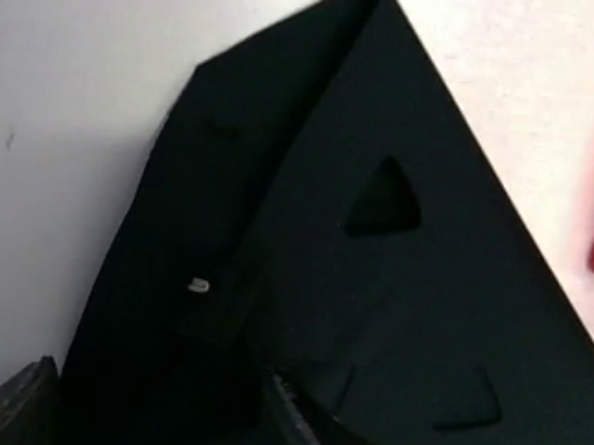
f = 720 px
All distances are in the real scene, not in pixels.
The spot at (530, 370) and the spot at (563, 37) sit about 4 in from each other.
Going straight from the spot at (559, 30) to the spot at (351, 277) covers 3 in.
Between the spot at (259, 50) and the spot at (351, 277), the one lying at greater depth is the spot at (351, 277).
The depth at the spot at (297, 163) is 6 in.
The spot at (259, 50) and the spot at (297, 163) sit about 1 in from each other.
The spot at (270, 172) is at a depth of 6 in.
